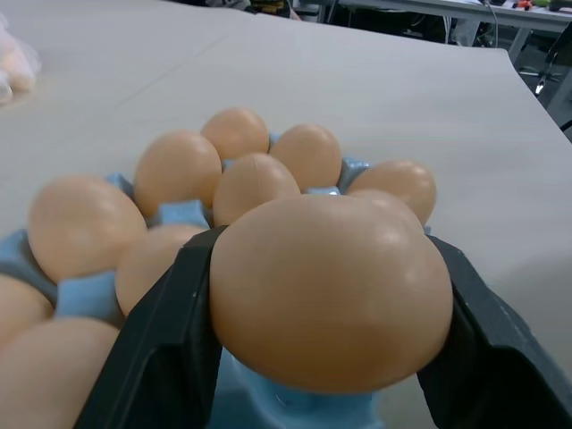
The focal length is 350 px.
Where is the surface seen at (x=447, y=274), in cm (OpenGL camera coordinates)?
(3.1, -1.1, -6.8)

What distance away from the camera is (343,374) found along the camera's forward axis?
0.198 ft

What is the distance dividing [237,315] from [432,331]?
0.035m

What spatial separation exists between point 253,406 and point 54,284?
90 mm

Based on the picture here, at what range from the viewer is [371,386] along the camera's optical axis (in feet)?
0.202

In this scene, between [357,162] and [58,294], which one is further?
[357,162]

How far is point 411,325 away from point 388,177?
11.6 centimetres

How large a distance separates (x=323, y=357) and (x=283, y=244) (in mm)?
21

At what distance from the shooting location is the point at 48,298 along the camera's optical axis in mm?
123

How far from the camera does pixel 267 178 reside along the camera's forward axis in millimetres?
152

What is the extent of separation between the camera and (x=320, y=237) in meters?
0.064

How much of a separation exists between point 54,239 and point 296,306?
0.351 feet

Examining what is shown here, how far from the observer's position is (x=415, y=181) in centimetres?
16.4

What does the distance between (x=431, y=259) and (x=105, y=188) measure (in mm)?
119

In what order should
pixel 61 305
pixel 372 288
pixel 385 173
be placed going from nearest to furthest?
pixel 372 288
pixel 61 305
pixel 385 173

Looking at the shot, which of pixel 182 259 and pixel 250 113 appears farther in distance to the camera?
pixel 250 113

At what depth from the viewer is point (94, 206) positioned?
0.127 m

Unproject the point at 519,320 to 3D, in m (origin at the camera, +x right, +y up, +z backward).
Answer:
(0.042, -0.019, -0.062)

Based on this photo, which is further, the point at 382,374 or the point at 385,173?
the point at 385,173

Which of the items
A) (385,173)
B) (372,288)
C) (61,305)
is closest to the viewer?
(372,288)

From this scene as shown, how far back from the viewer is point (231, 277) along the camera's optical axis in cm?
6.6

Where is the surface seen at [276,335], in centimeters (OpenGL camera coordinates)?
(-0.2, -2.1, -6.1)

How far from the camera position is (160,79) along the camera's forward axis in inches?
13.27
